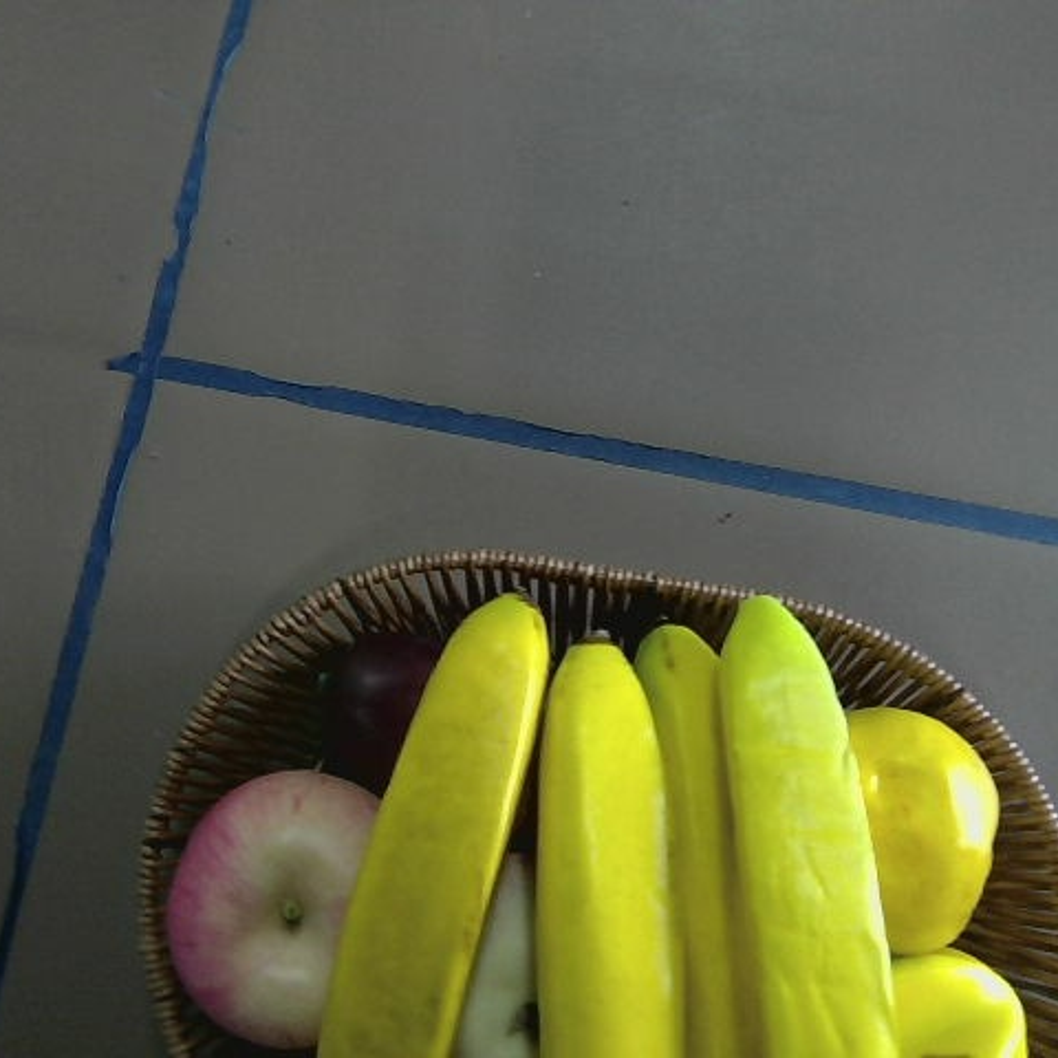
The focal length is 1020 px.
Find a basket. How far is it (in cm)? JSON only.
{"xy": [256, 721], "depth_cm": 37.0}
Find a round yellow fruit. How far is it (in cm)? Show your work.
Pixel: (926, 783)
Edge pixels: (913, 713), (956, 938)
Span in the image = sqrt((956 - 913)^2 + (938 - 713)^2) = 229 px
Physical span: about 6.5 cm
Depth = focal length * physical span / span in the image = 1020 * 6.5 / 229 = 29.0 cm
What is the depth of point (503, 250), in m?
0.415
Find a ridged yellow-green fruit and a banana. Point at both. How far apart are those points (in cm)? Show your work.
Ridged yellow-green fruit: pixel (406, 948), depth: about 28.0 cm
Banana: pixel (810, 898), depth: about 26.2 cm
Difference in the image plane: about 10.7 cm
Depth difference = 28.0 - 26.2 = 1.8 cm
Distance = sqrt(difference in the image plane^2 + depth difference^2) = sqrt(10.7^2 + 1.8^2) = 10.9 cm
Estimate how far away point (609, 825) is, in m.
0.285
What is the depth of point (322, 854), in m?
0.309
